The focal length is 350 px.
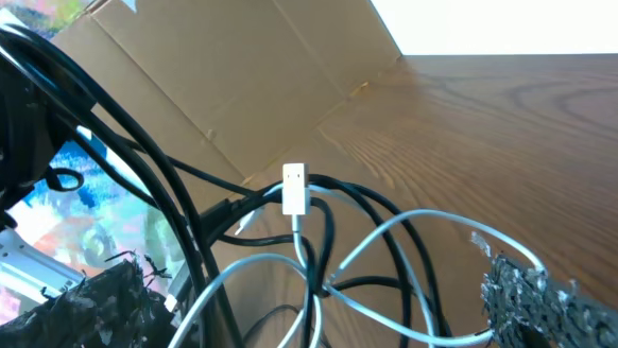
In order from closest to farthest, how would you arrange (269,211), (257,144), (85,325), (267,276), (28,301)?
(85,325)
(28,301)
(267,276)
(269,211)
(257,144)

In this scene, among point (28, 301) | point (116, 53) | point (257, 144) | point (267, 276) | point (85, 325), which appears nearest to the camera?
point (85, 325)

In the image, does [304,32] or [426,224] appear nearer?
[426,224]

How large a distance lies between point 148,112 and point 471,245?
853mm

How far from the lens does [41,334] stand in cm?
6.5

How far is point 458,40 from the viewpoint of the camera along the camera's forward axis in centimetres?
74.9

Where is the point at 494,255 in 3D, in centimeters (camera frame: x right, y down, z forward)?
(19.8, 8.7, 36.9)

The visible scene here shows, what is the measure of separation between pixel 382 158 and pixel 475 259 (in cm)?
30.6

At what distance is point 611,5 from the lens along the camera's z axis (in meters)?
0.437

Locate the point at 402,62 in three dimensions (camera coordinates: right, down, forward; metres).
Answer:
(0.267, -0.319, 0.972)

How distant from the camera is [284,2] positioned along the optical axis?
2.964 feet

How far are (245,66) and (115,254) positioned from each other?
690mm

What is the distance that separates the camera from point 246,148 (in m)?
1.016

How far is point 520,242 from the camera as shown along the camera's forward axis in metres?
0.362

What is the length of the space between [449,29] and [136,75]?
775 mm

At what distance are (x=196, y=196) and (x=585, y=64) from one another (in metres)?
0.942

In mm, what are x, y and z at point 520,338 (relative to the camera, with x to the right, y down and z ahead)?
(48, 37, 79)

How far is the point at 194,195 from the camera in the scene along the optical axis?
3.381ft

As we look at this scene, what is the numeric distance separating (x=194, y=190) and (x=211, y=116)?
23.0 centimetres

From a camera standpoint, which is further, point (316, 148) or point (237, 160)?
point (237, 160)

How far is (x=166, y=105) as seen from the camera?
0.927 m

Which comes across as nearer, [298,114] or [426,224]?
[426,224]

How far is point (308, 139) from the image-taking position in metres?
0.990
